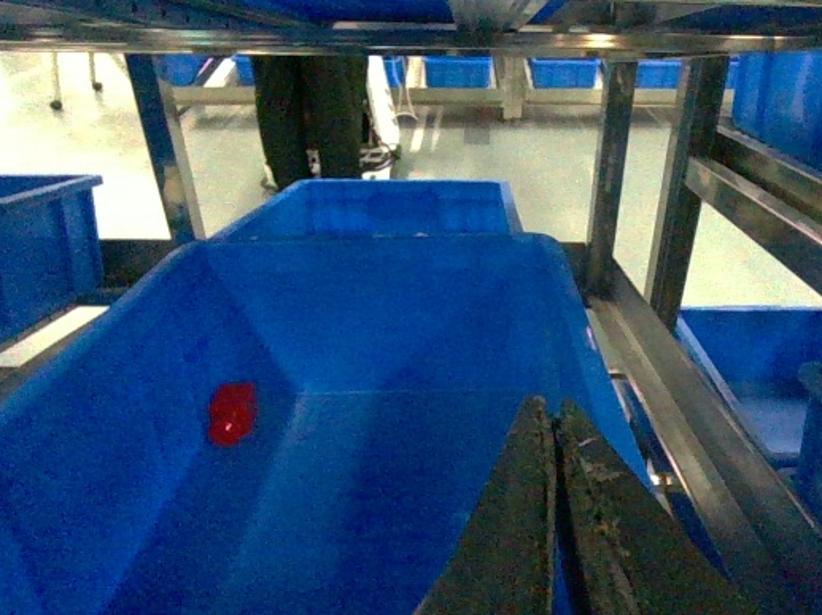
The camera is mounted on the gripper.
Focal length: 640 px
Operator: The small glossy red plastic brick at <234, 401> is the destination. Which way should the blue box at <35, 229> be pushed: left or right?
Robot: Right.
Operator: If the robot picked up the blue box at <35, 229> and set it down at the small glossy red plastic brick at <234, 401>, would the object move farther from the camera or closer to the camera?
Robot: Closer.
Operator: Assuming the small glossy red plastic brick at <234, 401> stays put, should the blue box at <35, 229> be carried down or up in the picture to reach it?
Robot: Down.
